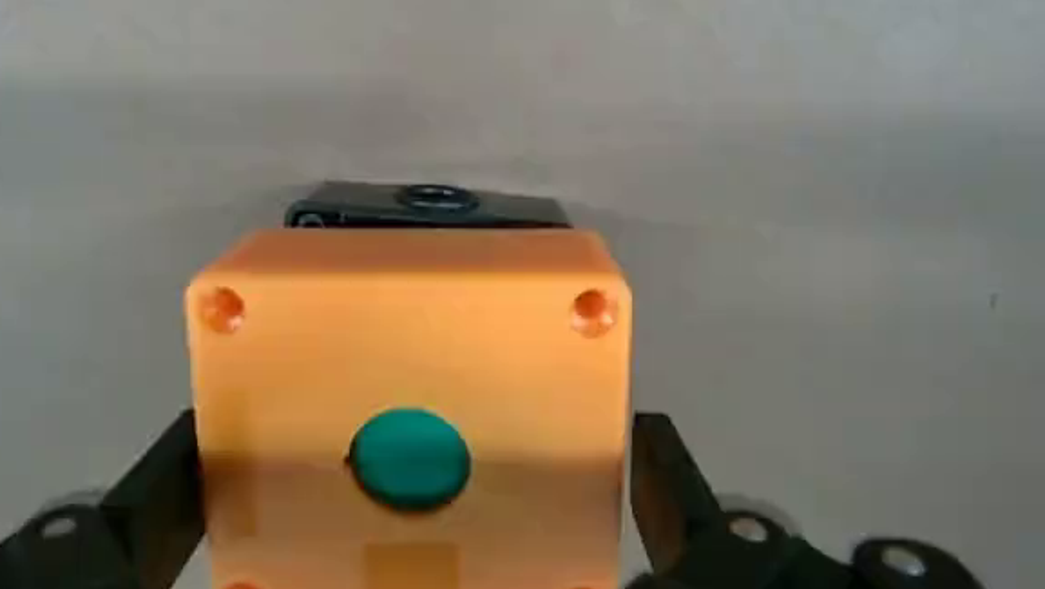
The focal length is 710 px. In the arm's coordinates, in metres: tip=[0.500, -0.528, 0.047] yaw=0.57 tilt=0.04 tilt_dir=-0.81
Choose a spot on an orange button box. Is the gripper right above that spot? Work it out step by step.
Orange button box: at (410, 421)
Where the gripper would land: (431, 422)
Gap right in the picture ≈ -0.001 m
Gap up in the picture ≈ 0.017 m
Picture right, in the arm's axes = (cos(yaw), sin(yaw)) = (cos(0.57), sin(0.57)) = (0.842, 0.540)
Picture up, in the arm's axes = (-sin(yaw), cos(yaw)) = (-0.540, 0.842)
Move = gap right × picture right + gap up × picture up = -0.001 × (0.842, 0.540) + 0.017 × (-0.540, 0.842) = (-0.010, 0.014) m
Goal = tip + move = (0.500, -0.528) + (-0.010, 0.014) = (0.490, -0.514) m
Length of the move = √((-0.010)² + 0.014²) = 0.017 m
Lined up (within 0.02 m)? 0.017 < 0.02, so yes
